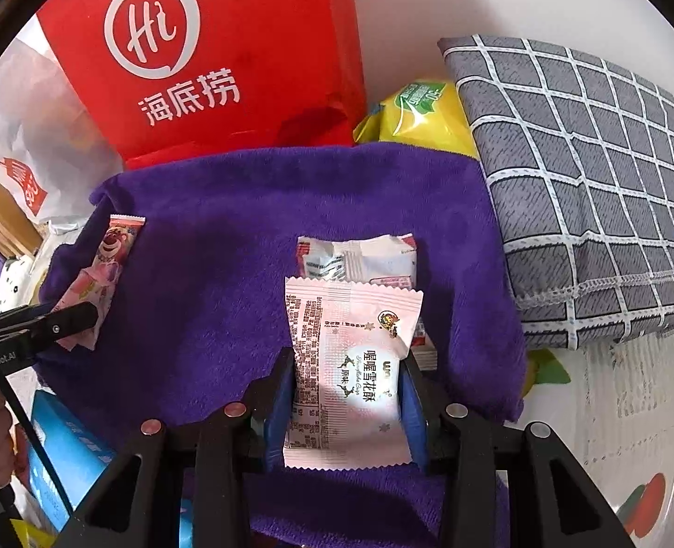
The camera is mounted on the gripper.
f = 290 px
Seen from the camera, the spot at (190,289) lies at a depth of 17 cm.
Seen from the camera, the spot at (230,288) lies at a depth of 17 cm.
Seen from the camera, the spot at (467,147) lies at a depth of 15 cm.
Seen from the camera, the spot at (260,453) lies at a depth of 6 cm.
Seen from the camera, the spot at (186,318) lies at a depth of 16 cm.
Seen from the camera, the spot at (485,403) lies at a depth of 9 cm.
